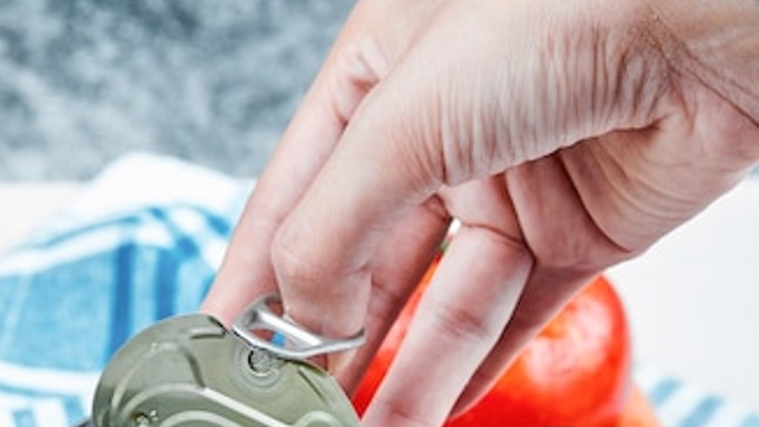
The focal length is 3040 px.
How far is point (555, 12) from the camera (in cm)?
58.0
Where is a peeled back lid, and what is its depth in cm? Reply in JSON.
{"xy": [244, 411], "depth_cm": 58.8}
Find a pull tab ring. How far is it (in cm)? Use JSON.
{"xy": [286, 333], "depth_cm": 61.3}
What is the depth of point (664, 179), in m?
0.64
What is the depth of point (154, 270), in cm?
89.3
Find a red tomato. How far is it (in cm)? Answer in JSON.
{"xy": [537, 374], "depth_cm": 74.2}
